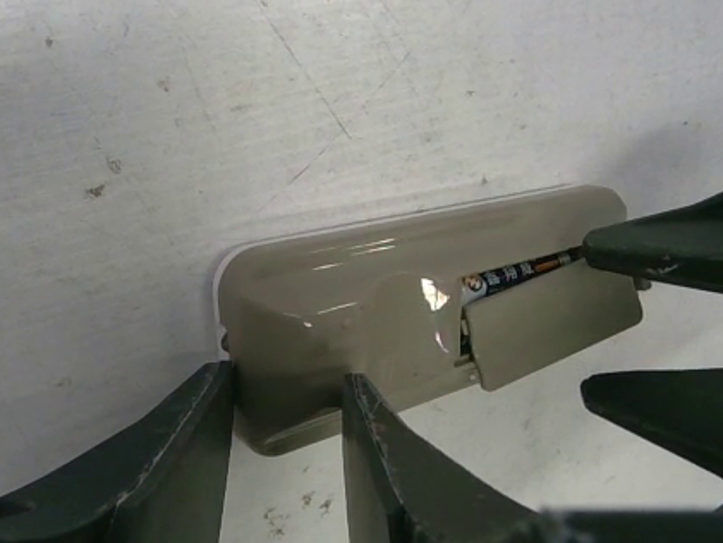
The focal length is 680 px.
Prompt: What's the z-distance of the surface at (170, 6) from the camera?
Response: 13.4 centimetres

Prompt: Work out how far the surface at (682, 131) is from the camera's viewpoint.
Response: 24.8 centimetres

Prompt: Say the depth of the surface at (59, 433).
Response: 13.7 centimetres

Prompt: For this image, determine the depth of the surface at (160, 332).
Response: 14.6 centimetres

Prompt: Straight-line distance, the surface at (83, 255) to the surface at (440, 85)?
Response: 9.9 centimetres

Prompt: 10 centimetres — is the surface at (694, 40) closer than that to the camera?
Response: Nope

